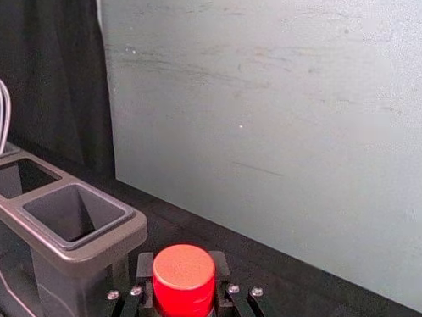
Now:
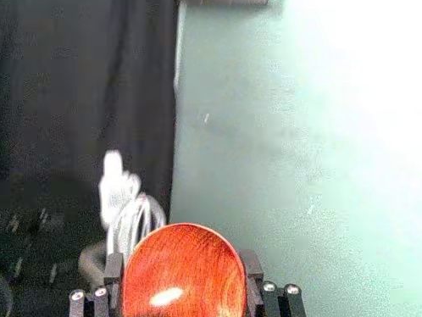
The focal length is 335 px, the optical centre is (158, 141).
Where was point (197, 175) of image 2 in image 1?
[133, 116]
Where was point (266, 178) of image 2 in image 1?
[196, 104]
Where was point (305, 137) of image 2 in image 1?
[225, 54]
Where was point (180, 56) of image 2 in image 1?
out of view
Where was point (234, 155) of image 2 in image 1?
[164, 87]
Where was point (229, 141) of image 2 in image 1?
[157, 74]
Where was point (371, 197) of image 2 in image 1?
[291, 103]
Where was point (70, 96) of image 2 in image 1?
out of view
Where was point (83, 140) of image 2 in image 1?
hidden
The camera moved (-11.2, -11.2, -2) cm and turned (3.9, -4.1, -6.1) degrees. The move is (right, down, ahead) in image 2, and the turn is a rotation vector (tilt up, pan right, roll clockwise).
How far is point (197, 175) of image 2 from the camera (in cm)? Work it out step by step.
In image 1: (133, 116)
Lens distortion: small
With the camera's turn undone = (133, 116) rotated by (-3.9, 4.1, 6.1) degrees = (159, 138)
Shift in x = 159 - 197 = -38 px
Pixels from centre = 159 - 158 = 1 px
Depth = (focal length * move right - pixels from centre * move ahead) / shift = (335 * (-11.2) - 1 * (-2)) / (-38) = (-3752 - (-2)) / (-38) = -3750 / (-38) = 98.7 cm
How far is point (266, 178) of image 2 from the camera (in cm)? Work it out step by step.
In image 1: (196, 104)
Lens distortion: small
With the camera's turn undone = (196, 104) rotated by (-3.9, 4.1, 6.1) degrees = (223, 132)
Shift in y = 132 - 178 = -46 px
Pixels from centre = 132 - 141 = -9 px
Depth = (focal length * move down - pixels from centre * move ahead) / shift = (335 * (-11.2) - (-9) * (-2)) / (-46) = (-3752 - 18) / (-46) = -3770 / (-46) = 82.0 cm
